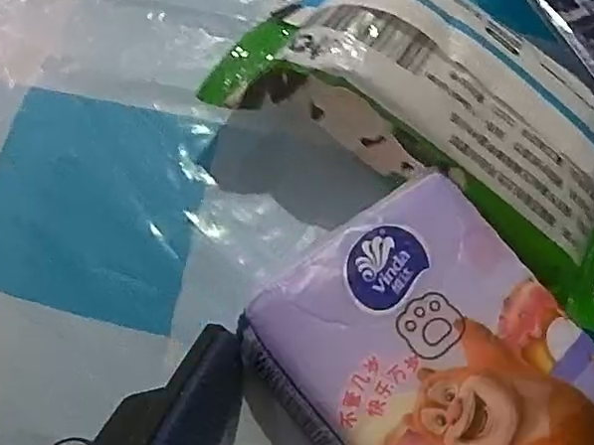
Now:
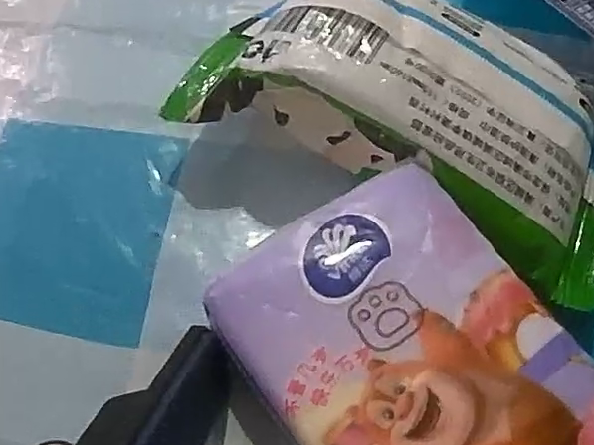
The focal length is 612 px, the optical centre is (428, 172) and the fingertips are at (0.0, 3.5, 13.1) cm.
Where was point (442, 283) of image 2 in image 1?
[478, 290]
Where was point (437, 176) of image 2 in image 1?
[466, 191]
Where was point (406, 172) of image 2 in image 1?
[435, 183]
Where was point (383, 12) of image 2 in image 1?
[432, 21]
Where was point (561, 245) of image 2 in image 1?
[575, 266]
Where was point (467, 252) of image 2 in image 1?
[497, 260]
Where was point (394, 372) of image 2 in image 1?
[443, 380]
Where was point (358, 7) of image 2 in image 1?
[408, 13]
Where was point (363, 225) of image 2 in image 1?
[401, 237]
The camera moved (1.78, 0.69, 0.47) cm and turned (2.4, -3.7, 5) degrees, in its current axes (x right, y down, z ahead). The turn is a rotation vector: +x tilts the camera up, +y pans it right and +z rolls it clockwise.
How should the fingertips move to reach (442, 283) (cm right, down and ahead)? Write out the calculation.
Match in image 1: (478, 290)
Lens distortion: small
Corrected for the turn = (478, 290) rotated by (-2.4, 3.7, -5) degrees = (530, 311)
Parallax in x = 530 - 442 = 88 px
Pixels from centre = 530 - 428 = 102 px
Depth = (focal length * move right - pixels from centre * move ahead) / parallax = (612 * 1.78 - 102 * 0.47) / 88 = (1089.36 - 47.94) / 88 = 1041.42 / 88 = 11.8 cm
Right of the camera = (x - centre x) * depth / focal length = (442 - 428) * 11.8 / 612 = 0.3 cm
Down from the camera = (y - centre y) * depth / focal length = (283 - 172) * 11.8 / 612 = 2.1 cm
From the fingertips = (right, down, depth) - fingertips = (0.3, 2.1, 11.8) - (0.0, 3.5, 13.1) = (0.3, -1.4, -1.3) cm
Between the fingers? maybe
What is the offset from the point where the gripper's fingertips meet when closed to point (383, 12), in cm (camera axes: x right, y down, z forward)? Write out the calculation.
Match in image 1: (432, 21)
Lens distortion: small
Corrected for the turn = (432, 21) rotated by (-2.4, 3.7, -5) degrees = (459, 46)
Parallax in x = 459 - 383 = 76 px
Pixels from centre = 459 - 428 = 31 px
Depth = (focal length * move right - pixels from centre * move ahead) / parallax = (612 * 1.78 - 31 * 0.47) / 76 = (1089.36 - 14.57) / 76 = 1074.79 / 76 = 14.1 cm
Right of the camera = (x - centre x) * depth / focal length = (383 - 428) * 14.1 / 612 = -1.0 cm
Down from the camera = (y - centre y) * depth / focal length = (12 - 172) * 14.1 / 612 = -3.7 cm
From the fingertips = (right, down, depth) - fingertips = (-1.0, -3.7, 14.1) - (0.0, 3.5, 13.1) = (-1.0, -7.2, 1.0) cm
Between the fingers? no
